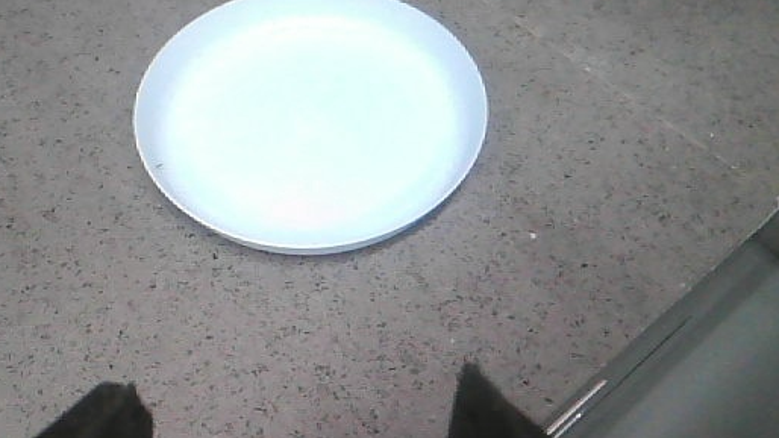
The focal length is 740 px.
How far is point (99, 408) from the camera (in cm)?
10.5
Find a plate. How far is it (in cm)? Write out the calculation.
Pixel: (308, 118)
Edge pixels: (134, 120), (485, 120)
Size in pixels = 485 - 134 = 351 px
True size ~ 18.2 cm
Depth = focal length * true size / size in pixels = 740 * 18.2 / 351 = 38.4 cm
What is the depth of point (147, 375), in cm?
33.2
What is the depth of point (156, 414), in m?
0.32
